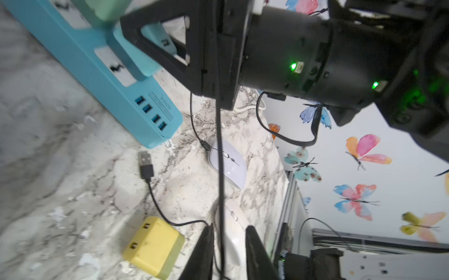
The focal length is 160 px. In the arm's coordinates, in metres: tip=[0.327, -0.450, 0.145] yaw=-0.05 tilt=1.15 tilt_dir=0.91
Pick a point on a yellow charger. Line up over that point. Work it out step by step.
Yellow charger: pixel (153, 244)
Where the gripper would land: (133, 222)
Error right in the picture ≈ 0.012 m
Error up in the picture ≈ -0.018 m
Picture right, in the arm's axes = (cos(yaw), sin(yaw)) = (cos(-0.05), sin(-0.05)) = (0.999, -0.050)
Picture up, in the arm's axes = (-sin(yaw), cos(yaw)) = (0.050, 0.999)
Move = error right × picture right + error up × picture up = 0.012 × (0.999, -0.050) + (-0.018) × (0.050, 0.999) = (0.011, -0.019) m
New position = tip + move = (0.327, -0.450) + (0.011, -0.019) = (0.338, -0.469) m
Length of the move = √(0.011² + (-0.019)²) = 0.022 m
Already lined up (within 0.02 m)? 0.022 ≥ 0.02, so no
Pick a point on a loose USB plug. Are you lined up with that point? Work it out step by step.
Loose USB plug: pixel (145, 162)
Where the gripper would land: (133, 222)
Error right in the picture ≈ 0.000 m
Error up in the picture ≈ 0.060 m
Picture right, in the arm's axes = (cos(yaw), sin(yaw)) = (cos(-0.05), sin(-0.05)) = (0.999, -0.050)
Picture up, in the arm's axes = (-sin(yaw), cos(yaw)) = (0.050, 0.999)
Move = error right × picture right + error up × picture up = 0.000 × (0.999, -0.050) + 0.060 × (0.050, 0.999) = (0.003, 0.060) m
New position = tip + move = (0.327, -0.450) + (0.003, 0.060) = (0.330, -0.390) m
Length of the move = √(0.003² + 0.060²) = 0.060 m
Lined up (within 0.02 m)? 0.060 ≥ 0.02, so no
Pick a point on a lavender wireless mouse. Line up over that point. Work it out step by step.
Lavender wireless mouse: pixel (228, 165)
Where the gripper would land: (133, 222)
Error right in the picture ≈ 0.130 m
Error up in the picture ≈ 0.079 m
Picture right, in the arm's axes = (cos(yaw), sin(yaw)) = (cos(-0.05), sin(-0.05)) = (0.999, -0.050)
Picture up, in the arm's axes = (-sin(yaw), cos(yaw)) = (0.050, 0.999)
Move = error right × picture right + error up × picture up = 0.130 × (0.999, -0.050) + 0.079 × (0.050, 0.999) = (0.134, 0.072) m
New position = tip + move = (0.327, -0.450) + (0.134, 0.072) = (0.461, -0.378) m
Length of the move = √(0.134² + 0.072²) = 0.152 m
Already lined up (within 0.02 m)? 0.152 ≥ 0.02, so no
